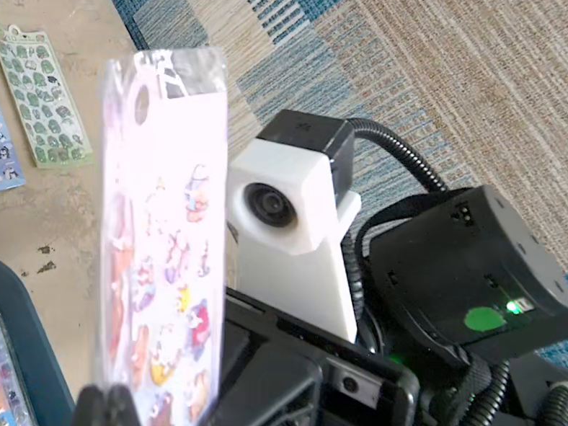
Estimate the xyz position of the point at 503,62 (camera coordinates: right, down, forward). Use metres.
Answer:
(0.244, -0.173, 0.680)

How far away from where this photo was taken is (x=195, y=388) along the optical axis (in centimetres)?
14.0

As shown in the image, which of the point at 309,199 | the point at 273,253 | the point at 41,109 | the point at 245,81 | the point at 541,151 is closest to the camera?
the point at 309,199

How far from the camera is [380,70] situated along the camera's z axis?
28.40 inches

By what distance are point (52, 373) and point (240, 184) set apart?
28.3 centimetres

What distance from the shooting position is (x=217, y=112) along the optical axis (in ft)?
0.418

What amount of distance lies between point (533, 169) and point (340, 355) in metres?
0.575

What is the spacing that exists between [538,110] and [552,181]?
0.077m

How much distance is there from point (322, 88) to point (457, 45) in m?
0.165

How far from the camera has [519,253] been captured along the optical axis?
20.8 cm

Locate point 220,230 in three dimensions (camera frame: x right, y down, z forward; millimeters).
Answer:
(-18, 4, 136)

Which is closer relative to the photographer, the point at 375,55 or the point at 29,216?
the point at 29,216

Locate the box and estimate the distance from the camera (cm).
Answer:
(37, 333), 35.8 cm

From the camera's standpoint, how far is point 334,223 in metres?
0.185

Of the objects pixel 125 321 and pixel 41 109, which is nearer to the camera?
pixel 125 321

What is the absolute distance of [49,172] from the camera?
494 mm

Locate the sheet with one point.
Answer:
[167, 236]

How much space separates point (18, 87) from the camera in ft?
1.626

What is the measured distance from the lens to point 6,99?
1.561 ft
